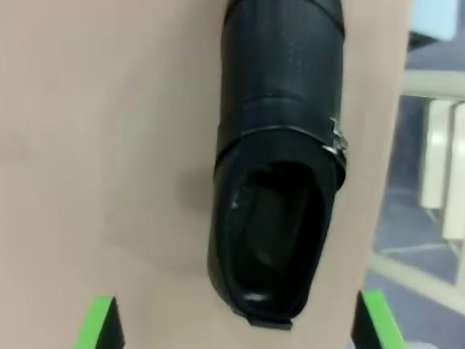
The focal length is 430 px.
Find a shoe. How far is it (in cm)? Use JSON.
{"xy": [278, 112], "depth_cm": 23.2}
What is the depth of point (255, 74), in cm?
24.5
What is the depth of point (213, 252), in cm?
26.2
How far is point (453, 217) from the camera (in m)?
0.883
